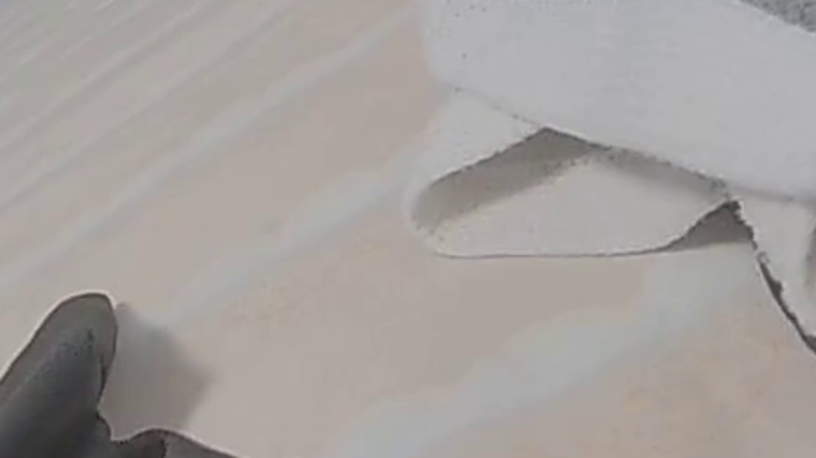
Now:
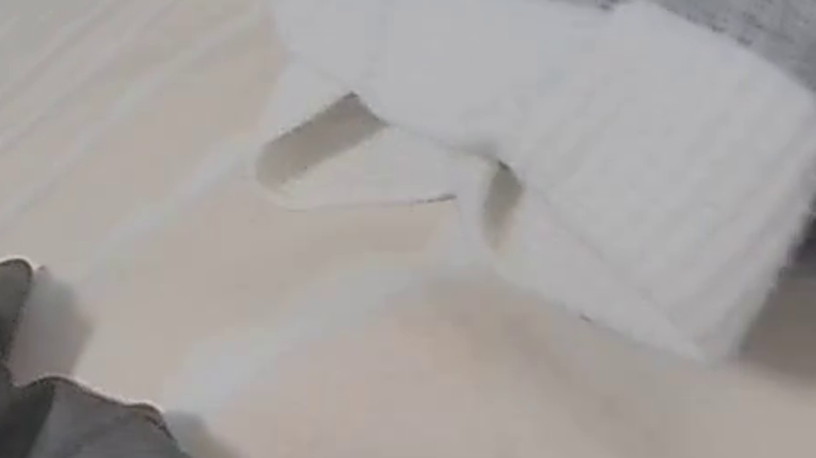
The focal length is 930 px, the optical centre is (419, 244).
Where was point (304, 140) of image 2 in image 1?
[471, 182]
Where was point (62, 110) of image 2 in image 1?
[121, 139]
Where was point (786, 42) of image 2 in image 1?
out of view
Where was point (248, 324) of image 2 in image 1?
[418, 381]
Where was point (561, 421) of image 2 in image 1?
out of view
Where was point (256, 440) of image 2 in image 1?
out of view
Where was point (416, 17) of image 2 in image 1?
[681, 54]
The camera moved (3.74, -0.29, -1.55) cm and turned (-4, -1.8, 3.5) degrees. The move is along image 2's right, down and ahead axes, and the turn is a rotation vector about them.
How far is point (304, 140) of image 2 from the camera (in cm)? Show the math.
Same point in image 1: (471, 182)
Lens distortion: small
Without the rotation = (471, 182) rotated by (4, 1.8, -3.5) degrees = (495, 112)
Shift in x = 495 - 304 = 191 px
Pixels from centre = 495 - 419 = 76 px
Depth = (focal length * move right - pixels from centre * move ahead) / shift = (930 * 3.74 - 76 * (-1.55)) / 191 = (3478.2 - (-117.8)) / 191 = 3596 / 191 = 18.8 cm
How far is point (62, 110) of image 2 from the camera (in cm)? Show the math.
Same point in image 1: (121, 139)
Lens distortion: too large to triangulate
Depth by eye ≈ 34.4 cm
